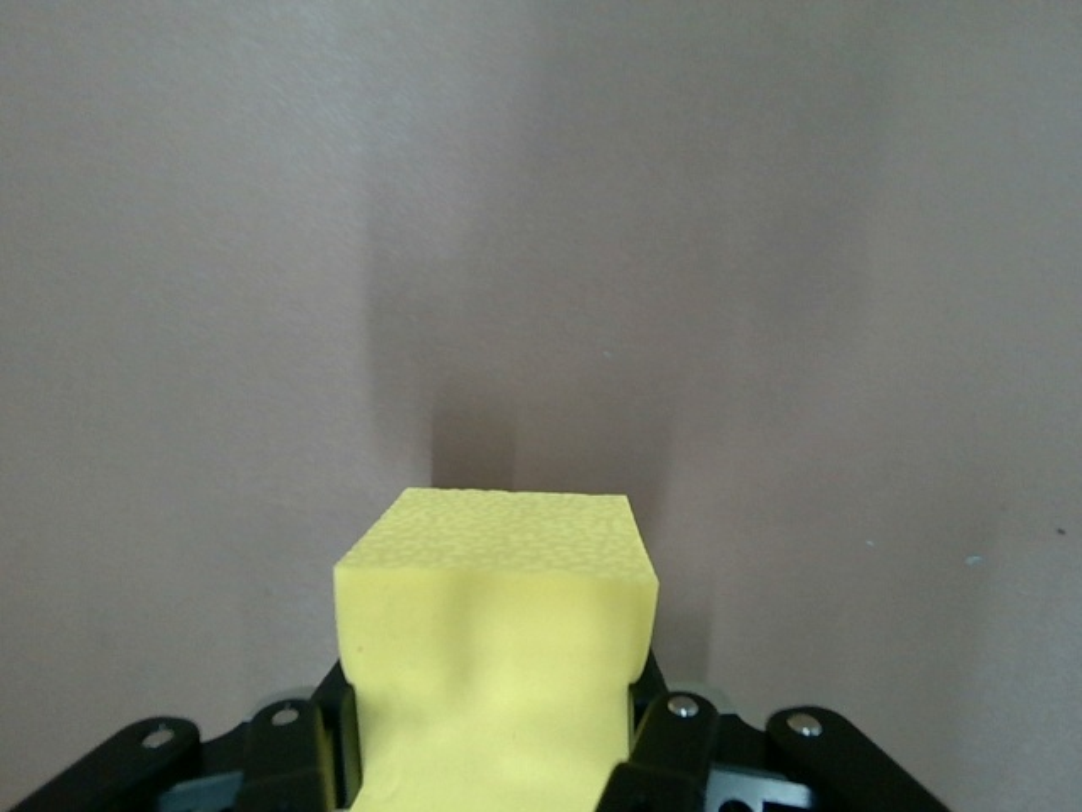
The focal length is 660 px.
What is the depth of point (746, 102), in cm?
18.4
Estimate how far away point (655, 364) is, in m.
0.196
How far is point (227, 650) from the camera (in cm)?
20.1
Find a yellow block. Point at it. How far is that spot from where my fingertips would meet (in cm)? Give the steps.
Where the fingertips would meet: at (502, 647), depth ≈ 16.4 cm
Yellow block: at (494, 609), depth ≈ 11.9 cm
Ahead = object depth - fingertip depth = 11.9 - 16.4 = -4.5 cm
Right of the fingertips ≈ 0.2 cm
Down from the fingertips ≈ -2.3 cm
Straight-line distance = √(ahead² + right² + down²) = √((-4.5)² + 0.2² + (-2.3)²) = 5.1 cm
